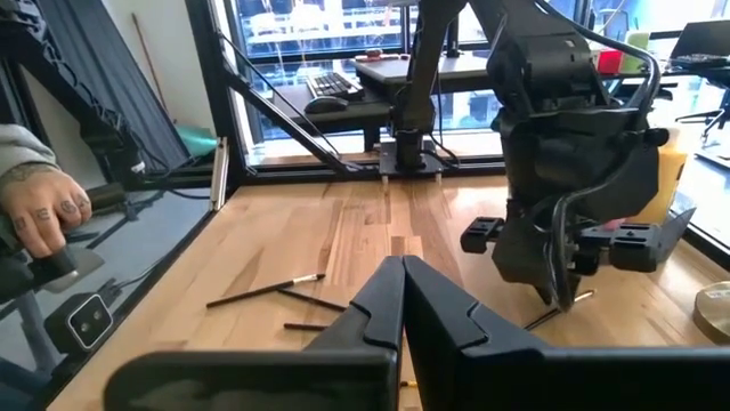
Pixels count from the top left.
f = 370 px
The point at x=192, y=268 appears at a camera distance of 51.5cm.
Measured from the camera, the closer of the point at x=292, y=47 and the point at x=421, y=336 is the point at x=421, y=336.
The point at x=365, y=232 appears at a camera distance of 57.9cm.
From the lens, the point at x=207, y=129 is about 342.3cm away.
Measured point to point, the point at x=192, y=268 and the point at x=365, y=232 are 25.4cm apart.
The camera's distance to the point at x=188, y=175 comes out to 80.0cm.
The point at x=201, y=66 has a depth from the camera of 66.5cm.
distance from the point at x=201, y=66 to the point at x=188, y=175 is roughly 24.6cm
